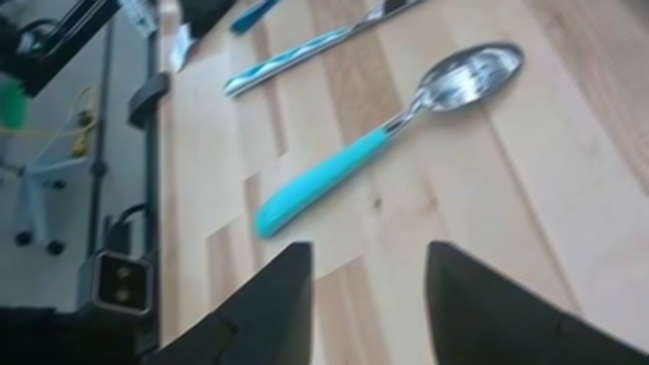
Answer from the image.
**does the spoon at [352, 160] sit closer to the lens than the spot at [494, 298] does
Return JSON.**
{"answer": false}

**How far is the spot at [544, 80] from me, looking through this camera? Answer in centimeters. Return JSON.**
{"answer_cm": 28.1}

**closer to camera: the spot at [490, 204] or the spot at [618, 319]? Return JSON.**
{"answer": "spot at [618, 319]"}

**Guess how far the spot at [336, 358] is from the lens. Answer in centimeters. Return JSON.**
{"answer_cm": 29.9}

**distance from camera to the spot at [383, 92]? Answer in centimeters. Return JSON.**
{"answer_cm": 34.8}

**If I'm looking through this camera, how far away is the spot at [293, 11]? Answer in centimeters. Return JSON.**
{"answer_cm": 44.3}

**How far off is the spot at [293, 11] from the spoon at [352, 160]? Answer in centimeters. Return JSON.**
{"answer_cm": 17.2}

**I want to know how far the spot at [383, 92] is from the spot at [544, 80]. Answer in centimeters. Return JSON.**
{"answer_cm": 10.0}

